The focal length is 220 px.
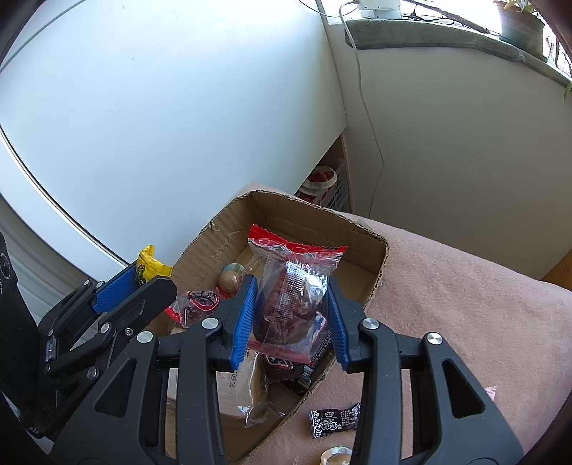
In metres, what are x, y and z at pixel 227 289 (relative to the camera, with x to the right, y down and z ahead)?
(-0.063, 0.068, 0.223)

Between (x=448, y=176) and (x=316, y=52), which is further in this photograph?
(x=448, y=176)

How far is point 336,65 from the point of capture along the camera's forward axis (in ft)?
1.475

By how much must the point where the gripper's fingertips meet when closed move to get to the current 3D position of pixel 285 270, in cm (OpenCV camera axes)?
(-0.2, -1.4, -2.2)

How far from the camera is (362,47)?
36.7cm

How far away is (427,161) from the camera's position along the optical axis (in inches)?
19.50

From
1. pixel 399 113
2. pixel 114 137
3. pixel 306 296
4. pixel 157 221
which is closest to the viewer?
pixel 306 296

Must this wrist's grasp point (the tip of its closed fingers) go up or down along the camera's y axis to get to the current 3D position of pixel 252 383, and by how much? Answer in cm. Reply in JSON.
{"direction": "down", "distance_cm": 8.2}

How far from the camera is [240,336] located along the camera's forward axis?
0.251 ft

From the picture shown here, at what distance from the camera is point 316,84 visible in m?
0.427

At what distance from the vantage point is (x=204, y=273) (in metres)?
0.229

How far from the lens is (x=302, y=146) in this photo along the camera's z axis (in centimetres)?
46.2

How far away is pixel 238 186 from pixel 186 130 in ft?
0.436

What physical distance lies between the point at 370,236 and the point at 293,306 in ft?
0.299

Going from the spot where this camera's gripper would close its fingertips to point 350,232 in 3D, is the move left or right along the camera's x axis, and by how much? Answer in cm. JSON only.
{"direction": "right", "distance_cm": 5.2}

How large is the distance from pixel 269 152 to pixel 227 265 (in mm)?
233

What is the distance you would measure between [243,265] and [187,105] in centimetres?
21.5

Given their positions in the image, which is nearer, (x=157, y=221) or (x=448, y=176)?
(x=157, y=221)

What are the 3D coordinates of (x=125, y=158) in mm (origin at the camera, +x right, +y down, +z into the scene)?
(-185, -77, 194)

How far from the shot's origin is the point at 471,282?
0.512 feet

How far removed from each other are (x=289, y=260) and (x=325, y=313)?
34mm

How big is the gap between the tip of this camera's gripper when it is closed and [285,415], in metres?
0.126

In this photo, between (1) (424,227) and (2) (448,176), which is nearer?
(2) (448,176)

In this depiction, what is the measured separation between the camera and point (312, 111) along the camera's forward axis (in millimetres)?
450

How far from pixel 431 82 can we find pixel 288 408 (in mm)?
609

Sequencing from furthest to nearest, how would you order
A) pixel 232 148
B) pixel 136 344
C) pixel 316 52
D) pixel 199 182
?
pixel 316 52, pixel 232 148, pixel 199 182, pixel 136 344

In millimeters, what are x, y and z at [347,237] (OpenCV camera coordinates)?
(53, 10, 188)
